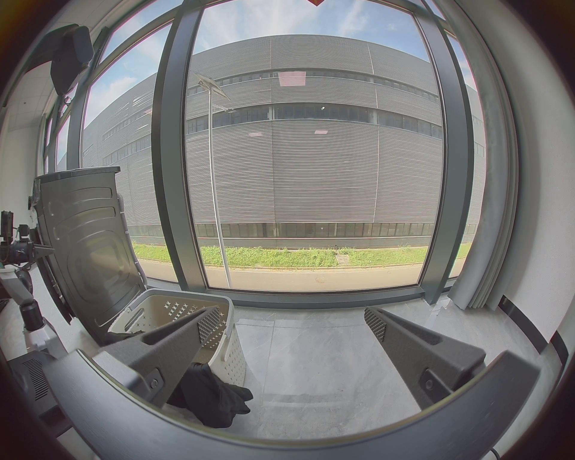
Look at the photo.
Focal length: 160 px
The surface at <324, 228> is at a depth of 54.9cm.
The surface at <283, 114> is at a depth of 43.3cm.
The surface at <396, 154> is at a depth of 44.5cm.
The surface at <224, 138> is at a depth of 45.7cm.
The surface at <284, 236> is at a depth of 57.1cm.
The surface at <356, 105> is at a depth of 40.8cm.
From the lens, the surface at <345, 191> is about 49.0cm away.
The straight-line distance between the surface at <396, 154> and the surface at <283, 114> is 41.2cm.
